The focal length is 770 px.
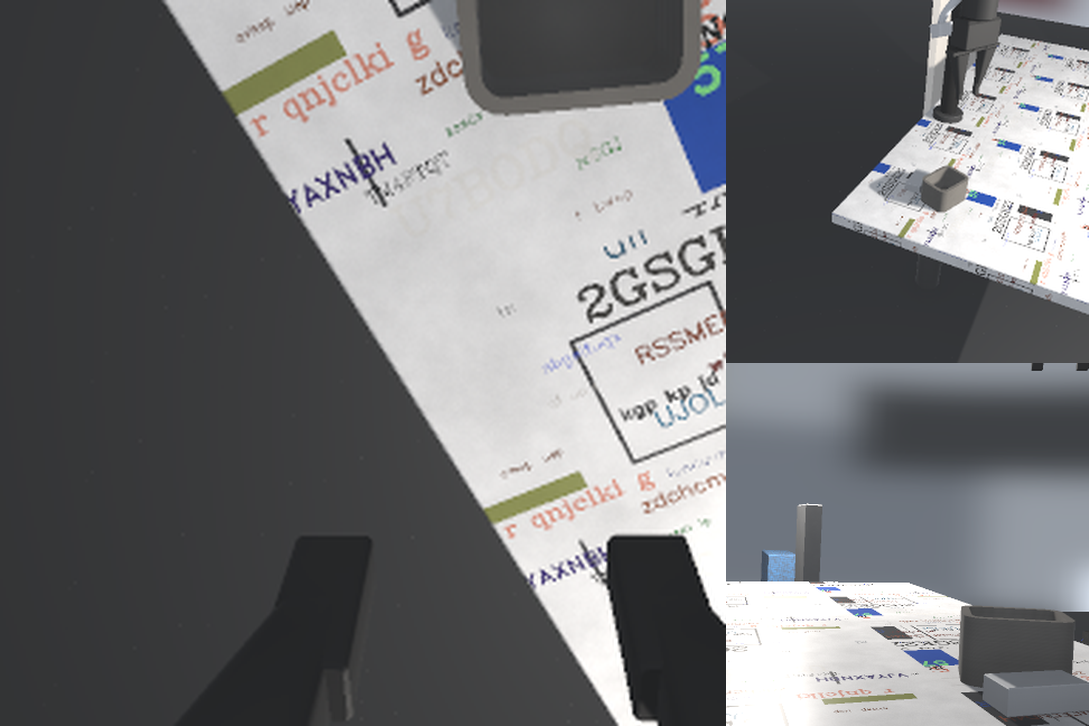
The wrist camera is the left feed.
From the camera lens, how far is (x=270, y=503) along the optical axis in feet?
4.652

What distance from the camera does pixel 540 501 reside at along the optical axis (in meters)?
0.446

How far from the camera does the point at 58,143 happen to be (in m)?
1.153

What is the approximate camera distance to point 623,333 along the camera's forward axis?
38.8cm

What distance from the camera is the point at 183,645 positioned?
161.5cm
